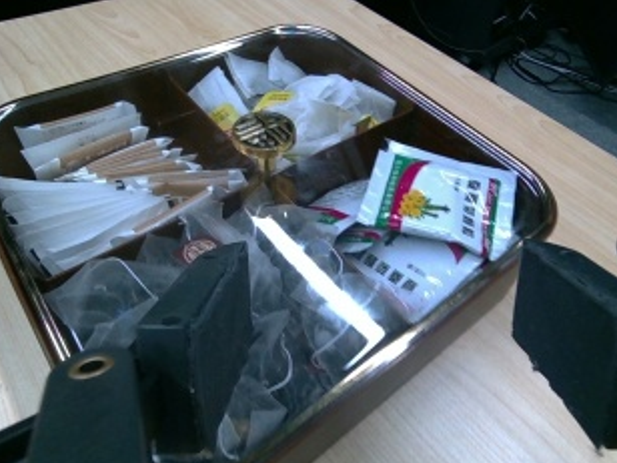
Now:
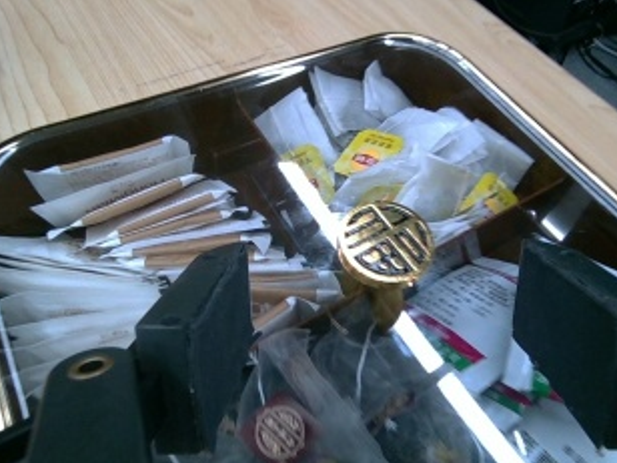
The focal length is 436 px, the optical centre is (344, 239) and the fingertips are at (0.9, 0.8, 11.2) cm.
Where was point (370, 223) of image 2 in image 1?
[254, 124]
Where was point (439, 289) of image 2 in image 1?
[332, 194]
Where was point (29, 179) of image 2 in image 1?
[16, 133]
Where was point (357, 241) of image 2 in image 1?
[244, 133]
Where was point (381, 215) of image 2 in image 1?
[262, 119]
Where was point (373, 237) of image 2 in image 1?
[255, 130]
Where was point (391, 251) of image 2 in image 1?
[267, 136]
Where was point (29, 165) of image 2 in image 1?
[17, 123]
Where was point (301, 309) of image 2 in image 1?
[217, 192]
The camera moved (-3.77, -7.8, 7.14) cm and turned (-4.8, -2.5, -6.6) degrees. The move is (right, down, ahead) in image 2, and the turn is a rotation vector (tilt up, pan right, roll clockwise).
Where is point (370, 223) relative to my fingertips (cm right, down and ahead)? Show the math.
Match in image 1: (254, 124)
Lens distortion: small
Corrected for the turn = (254, 124) rotated by (4.8, 2.5, 6.6) degrees = (288, 76)
Parallax in y = 76 - 223 = -147 px
Pixels from centre = 76 - 239 = -163 px
Depth = (focal length * move down - pixels from centre * move ahead) / parallax = (436 * (-7.8) - (-163) * 7.14) / (-147) = (-3400.8 - (-1163.82)) / (-147) = -2236.98 / (-147) = 15.2 cm
Right of the camera = (x - centre x) * depth / focal length = (370 - 344) * 15.2 / 436 = 0.9 cm
Down from the camera = (y - centre y) * depth / focal length = (223 - 239) * 15.2 / 436 = -0.6 cm
From the fingertips = (right, down, depth) - fingertips = (0.9, -0.6, 15.2) - (0.9, 0.8, 11.2) = (0.0, -1.4, 4.0) cm
If I closed now, would that point be between the fingertips? no
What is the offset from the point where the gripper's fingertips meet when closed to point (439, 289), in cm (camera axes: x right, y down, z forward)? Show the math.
Match in image 1: (332, 194)
Lens distortion: small
Corrected for the turn = (332, 194) rotated by (4.8, 2.5, 6.6) degrees = (358, 157)
Parallax in y = 157 - 289 = -132 px
Pixels from centre = 157 - 239 = -82 px
Depth = (focal length * move down - pixels from centre * move ahead) / parallax = (436 * (-7.8) - (-82) * 7.14) / (-132) = (-3400.8 - (-585.48)) / (-132) = -2815.32 / (-132) = 21.3 cm
Right of the camera = (x - centre x) * depth / focal length = (439 - 344) * 21.3 / 436 = 4.6 cm
Down from the camera = (y - centre y) * depth / focal length = (289 - 239) * 21.3 / 436 = 2.4 cm
From the fingertips = (right, down, depth) - fingertips = (4.6, 2.4, 21.3) - (0.9, 0.8, 11.2) = (3.7, 1.6, 10.1) cm
If I closed now, would that point be between the fingertips? no
